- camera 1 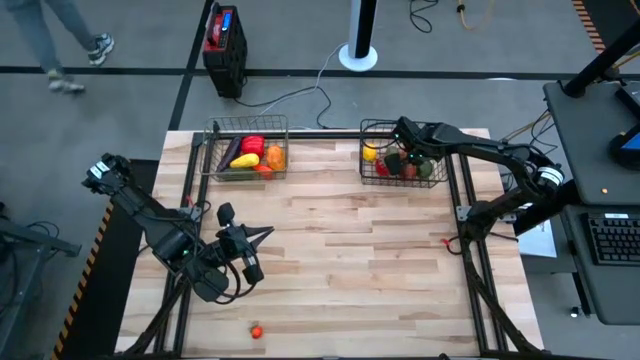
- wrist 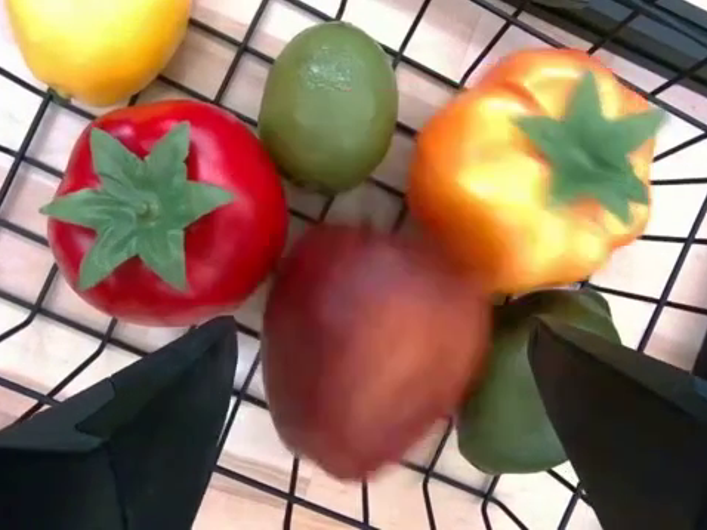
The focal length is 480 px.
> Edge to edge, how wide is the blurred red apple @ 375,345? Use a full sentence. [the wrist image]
The span of the blurred red apple @ 375,345 from edge to edge is 2.7 inches.
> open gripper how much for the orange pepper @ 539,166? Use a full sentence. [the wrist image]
The span of the orange pepper @ 539,166 from edge to edge is 2.9 inches.
